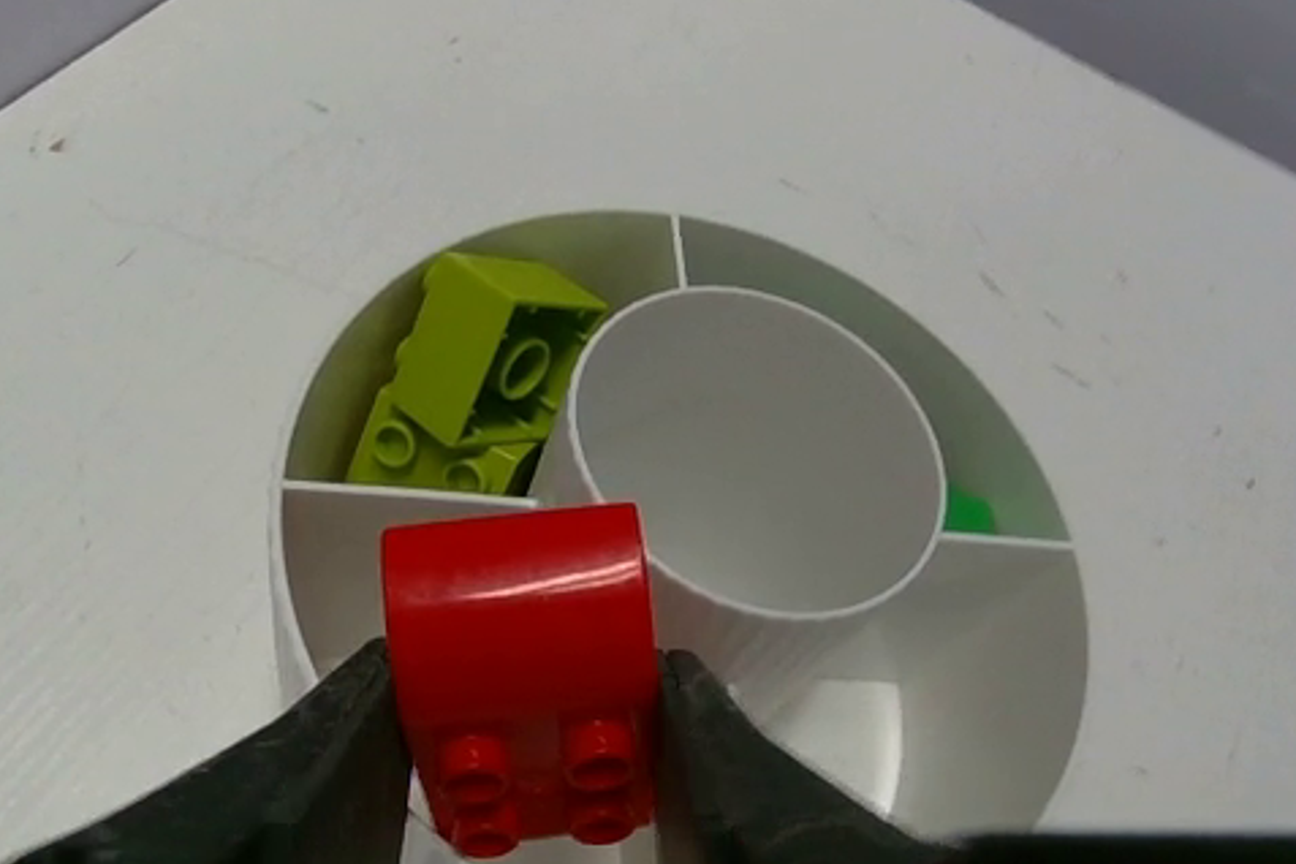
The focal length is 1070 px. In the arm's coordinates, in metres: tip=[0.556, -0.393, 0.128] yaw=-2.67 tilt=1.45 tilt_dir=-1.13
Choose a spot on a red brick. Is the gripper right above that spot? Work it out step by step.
Red brick: pixel (517, 637)
Where the gripper would land: (533, 671)
Gap right in the image ≈ -0.005 m
Gap up in the image ≈ -0.006 m (measured parallel to the ground, though from here the point appears above the landing spot)
Image right, in the arm's axes = (cos(yaw), sin(yaw)) = (cos(-2.67), sin(-2.67)) = (-0.891, -0.454)
Image up, in the arm's axes = (-sin(yaw), cos(yaw)) = (0.454, -0.891)
Move = gap right · image right + gap up · image up = -0.005 · (-0.891, -0.454) + (-0.006) · (0.454, -0.891) = (0.002, 0.008) m
New position = tip + move = (0.556, -0.393) + (0.002, 0.008) = (0.558, -0.385) m
Length of the move = √(0.002² + 0.008²) = 0.008 m
Lined up (within 0.02 m)? 0.008 < 0.02, so yes
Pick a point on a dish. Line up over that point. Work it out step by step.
Dish: pixel (960, 707)
Where the gripper would land: (533, 671)
Gap right in the image ≈ 0.102 m
Gap up in the image ≈ 0.028 m (measured parallel to the ground, though from here the point appears below the landing spot)
Image right, in the arm's axes = (cos(yaw), sin(yaw)) = (cos(-2.67), sin(-2.67)) = (-0.891, -0.454)
Image up, in the arm's axes = (-sin(yaw), cos(yaw)) = (0.454, -0.891)
Move = gap right · image right + gap up · image up = 0.102 · (-0.891, -0.454) + 0.028 · (0.454, -0.891) = (-0.078, -0.071) m
New position = tip + move = (0.556, -0.393) + (-0.078, -0.071) = (0.478, -0.464) m
Length of the move = √((-0.078)² + (-0.071)²) = 0.105 m
Already lined up (within 0.02 m)? 0.105 ≥ 0.02, so no
